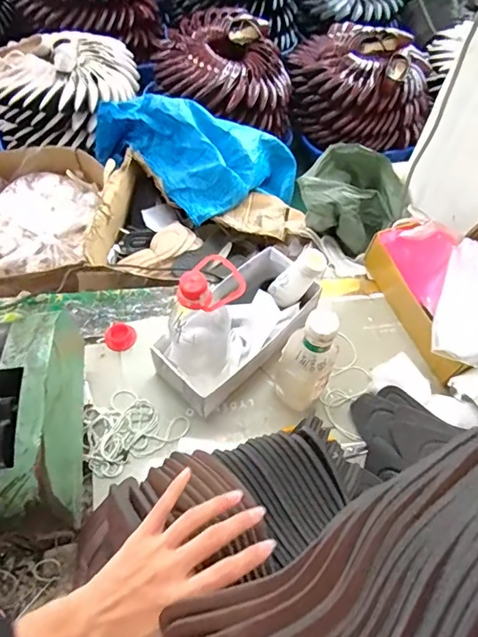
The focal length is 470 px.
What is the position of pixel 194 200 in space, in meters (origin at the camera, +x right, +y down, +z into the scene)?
(-0.128, -0.341, 1.359)

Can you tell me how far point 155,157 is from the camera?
4.832 ft

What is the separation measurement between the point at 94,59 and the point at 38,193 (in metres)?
0.596

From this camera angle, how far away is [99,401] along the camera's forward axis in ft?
2.445

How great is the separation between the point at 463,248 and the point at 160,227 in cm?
84.8

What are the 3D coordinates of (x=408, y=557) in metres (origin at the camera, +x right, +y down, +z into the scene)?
(0.085, 0.120, 0.237)

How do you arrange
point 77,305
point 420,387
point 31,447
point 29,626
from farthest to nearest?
point 77,305 → point 420,387 → point 31,447 → point 29,626

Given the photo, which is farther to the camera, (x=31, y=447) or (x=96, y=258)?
(x=96, y=258)

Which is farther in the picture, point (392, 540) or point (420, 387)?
point (420, 387)

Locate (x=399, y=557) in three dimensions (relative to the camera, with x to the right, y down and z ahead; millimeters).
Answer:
(82, 122, 241)

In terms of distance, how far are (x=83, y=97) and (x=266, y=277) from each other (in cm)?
111.3

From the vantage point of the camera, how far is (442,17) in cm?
214.4

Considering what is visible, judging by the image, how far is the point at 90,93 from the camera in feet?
5.072

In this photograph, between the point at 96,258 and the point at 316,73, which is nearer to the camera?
the point at 96,258

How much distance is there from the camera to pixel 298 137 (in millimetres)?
1953

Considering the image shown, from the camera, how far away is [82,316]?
0.826 m

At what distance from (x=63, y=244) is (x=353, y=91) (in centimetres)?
114.5

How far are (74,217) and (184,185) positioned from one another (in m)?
0.319

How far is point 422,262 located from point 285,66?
1.303m

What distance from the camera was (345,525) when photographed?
274 mm

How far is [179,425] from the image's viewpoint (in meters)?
0.739

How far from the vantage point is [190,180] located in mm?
1350

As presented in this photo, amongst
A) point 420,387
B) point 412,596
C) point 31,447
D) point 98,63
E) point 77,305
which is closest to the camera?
point 412,596
